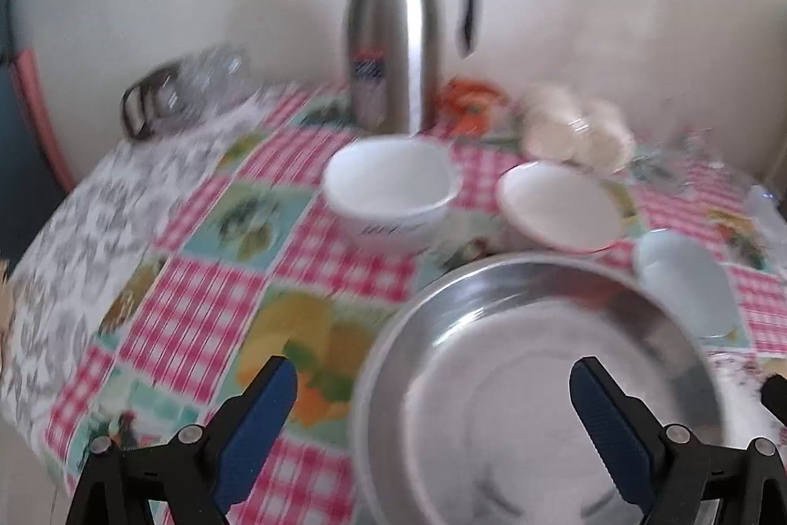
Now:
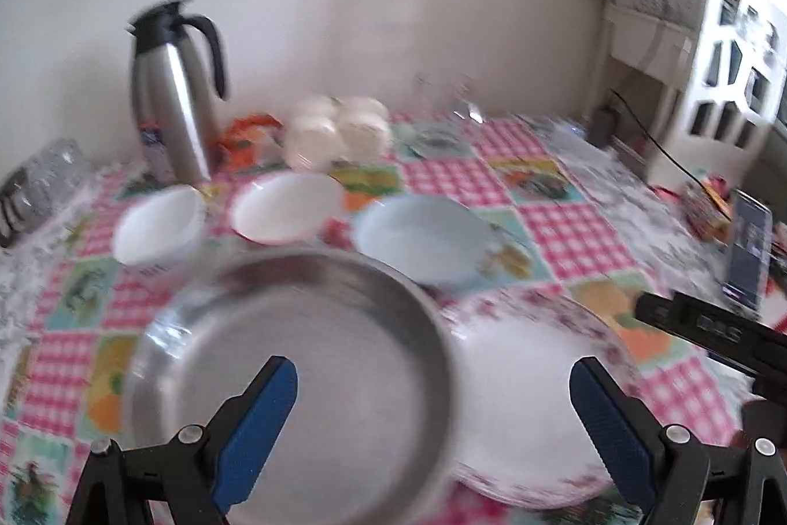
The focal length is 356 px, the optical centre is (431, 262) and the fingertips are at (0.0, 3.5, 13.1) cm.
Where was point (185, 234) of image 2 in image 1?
[437, 199]
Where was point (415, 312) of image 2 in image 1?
[700, 373]
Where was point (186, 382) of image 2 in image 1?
[432, 382]
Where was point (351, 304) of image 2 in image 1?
[636, 342]
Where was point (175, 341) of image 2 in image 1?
[438, 328]
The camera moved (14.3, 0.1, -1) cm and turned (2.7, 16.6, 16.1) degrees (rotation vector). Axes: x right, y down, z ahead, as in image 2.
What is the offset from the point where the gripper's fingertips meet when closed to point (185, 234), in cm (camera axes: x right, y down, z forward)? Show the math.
Same point in image 1: (437, 199)
Lens distortion: too large to triangulate
Depth by eye ≈ 26.6 cm
Right of the camera ≈ -22.2 cm
Down from the camera ≈ -2.5 cm
Offset = (right, down, depth) - fingertips = (-22.2, -2.5, 26.6) - (0.0, 3.5, 13.1) = (-22.2, -6.0, 13.5) cm
If I closed now, would that point be between the fingertips? no
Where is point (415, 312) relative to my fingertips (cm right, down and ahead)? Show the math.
Same point in image 1: (700, 373)
Lens distortion: too large to triangulate
Depth by eye ≈ 23.7 cm
Right of the camera = (x - centre x) × depth / focal length = (415 - 431) × 23.7 / 356 = -1.1 cm
Down from the camera = (y - centre y) × depth / focal length = (312 - 262) × 23.7 / 356 = 3.3 cm
Offset = (right, down, depth) - fingertips = (-1.1, 3.3, 23.7) - (0.0, 3.5, 13.1) = (-1.1, -0.2, 10.6) cm
If I closed now, would that point be between the fingertips? no
